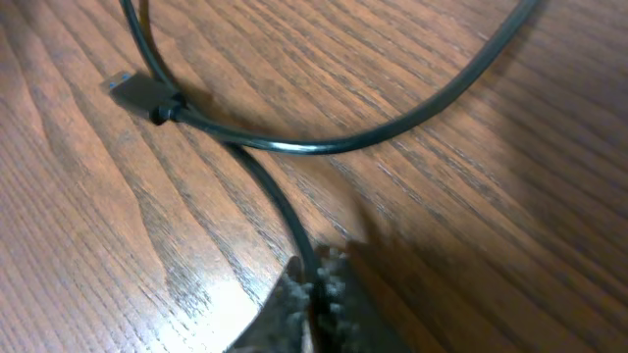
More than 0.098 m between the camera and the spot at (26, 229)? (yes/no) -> Yes
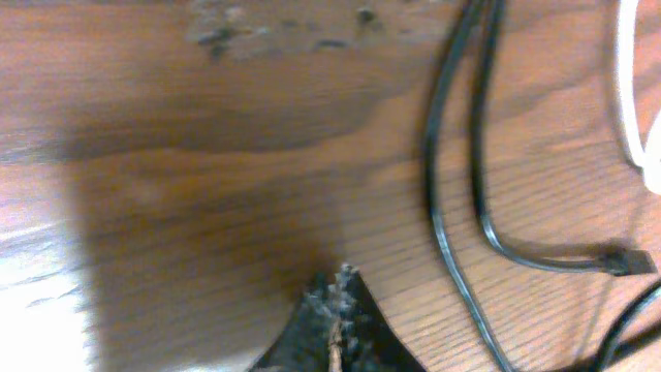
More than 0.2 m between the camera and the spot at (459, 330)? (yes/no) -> No
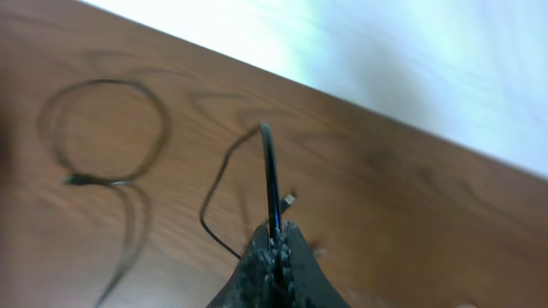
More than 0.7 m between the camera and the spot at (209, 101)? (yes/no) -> No
